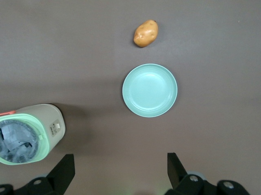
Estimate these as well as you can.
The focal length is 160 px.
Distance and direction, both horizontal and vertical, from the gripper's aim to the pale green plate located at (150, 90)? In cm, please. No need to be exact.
About 8 cm right and 2 cm up.

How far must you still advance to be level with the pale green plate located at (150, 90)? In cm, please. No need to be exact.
It's 44 cm.

